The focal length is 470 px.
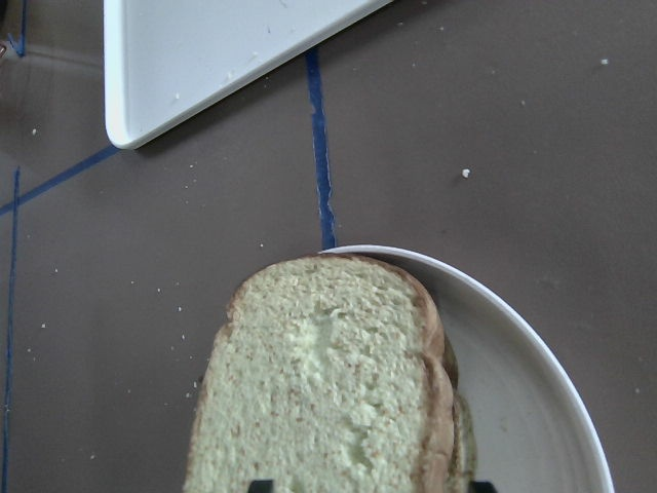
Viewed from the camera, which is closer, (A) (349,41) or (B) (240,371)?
(B) (240,371)

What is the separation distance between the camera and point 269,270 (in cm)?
22.6

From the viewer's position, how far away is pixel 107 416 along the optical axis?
36.6cm

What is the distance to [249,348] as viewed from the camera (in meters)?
0.22

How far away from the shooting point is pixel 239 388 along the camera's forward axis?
0.694ft

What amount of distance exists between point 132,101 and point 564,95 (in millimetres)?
324

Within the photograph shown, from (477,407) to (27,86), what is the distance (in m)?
0.56

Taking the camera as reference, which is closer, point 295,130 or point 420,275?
point 420,275

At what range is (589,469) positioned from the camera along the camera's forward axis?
6.63 inches

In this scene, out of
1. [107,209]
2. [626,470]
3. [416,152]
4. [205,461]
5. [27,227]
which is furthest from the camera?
[27,227]

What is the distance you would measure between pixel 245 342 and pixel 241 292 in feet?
0.08

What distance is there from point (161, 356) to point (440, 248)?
0.22m

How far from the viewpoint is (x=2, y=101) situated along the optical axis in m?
0.56

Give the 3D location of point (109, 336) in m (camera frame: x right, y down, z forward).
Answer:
(-0.174, 0.072, 0.375)

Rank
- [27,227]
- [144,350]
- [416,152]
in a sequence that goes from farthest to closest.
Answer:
[27,227], [144,350], [416,152]

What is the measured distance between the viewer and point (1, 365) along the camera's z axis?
1.578ft

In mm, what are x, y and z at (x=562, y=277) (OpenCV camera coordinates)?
(96, 14, 196)

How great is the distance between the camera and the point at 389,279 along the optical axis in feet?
0.64

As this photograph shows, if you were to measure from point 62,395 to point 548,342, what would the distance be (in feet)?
1.29

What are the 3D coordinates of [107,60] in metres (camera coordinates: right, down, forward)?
(-0.190, -0.158, 0.404)

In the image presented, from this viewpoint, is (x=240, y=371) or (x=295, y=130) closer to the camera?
(x=240, y=371)

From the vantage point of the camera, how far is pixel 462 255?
0.722 feet

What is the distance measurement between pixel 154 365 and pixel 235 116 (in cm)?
18.4
